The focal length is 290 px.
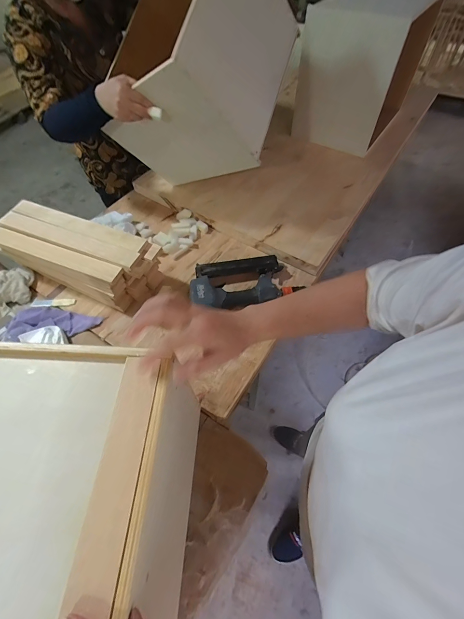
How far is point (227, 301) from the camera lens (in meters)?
0.657

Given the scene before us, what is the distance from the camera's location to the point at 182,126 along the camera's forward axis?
621 mm

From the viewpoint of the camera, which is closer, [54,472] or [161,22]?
[54,472]

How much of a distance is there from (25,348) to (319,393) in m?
1.277

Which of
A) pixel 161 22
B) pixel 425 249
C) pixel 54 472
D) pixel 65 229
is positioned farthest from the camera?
pixel 425 249

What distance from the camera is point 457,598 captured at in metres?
0.168

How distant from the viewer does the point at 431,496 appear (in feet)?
0.658

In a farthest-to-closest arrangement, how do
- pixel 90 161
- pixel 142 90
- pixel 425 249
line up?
pixel 425 249, pixel 90 161, pixel 142 90

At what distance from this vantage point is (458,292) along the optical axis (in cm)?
23.1

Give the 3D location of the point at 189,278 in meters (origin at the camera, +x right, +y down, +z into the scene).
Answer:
(-0.111, -0.082, 0.766)

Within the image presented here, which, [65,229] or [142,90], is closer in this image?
[142,90]

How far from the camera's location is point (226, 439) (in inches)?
21.21

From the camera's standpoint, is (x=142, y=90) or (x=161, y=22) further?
(x=161, y=22)

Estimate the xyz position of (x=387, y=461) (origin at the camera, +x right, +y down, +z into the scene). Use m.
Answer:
(0.126, 0.123, 0.236)

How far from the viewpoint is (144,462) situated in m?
0.289

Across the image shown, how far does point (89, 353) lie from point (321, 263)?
566mm

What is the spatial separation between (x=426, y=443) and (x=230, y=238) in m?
0.680

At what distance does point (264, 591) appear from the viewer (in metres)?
0.996

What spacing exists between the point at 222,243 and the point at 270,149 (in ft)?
1.445

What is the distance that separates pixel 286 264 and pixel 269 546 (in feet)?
3.397

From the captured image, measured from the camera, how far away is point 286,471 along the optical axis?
1193 millimetres

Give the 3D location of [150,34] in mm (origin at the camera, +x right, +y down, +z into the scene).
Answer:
(-219, -747, 771)

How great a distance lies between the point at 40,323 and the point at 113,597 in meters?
0.581
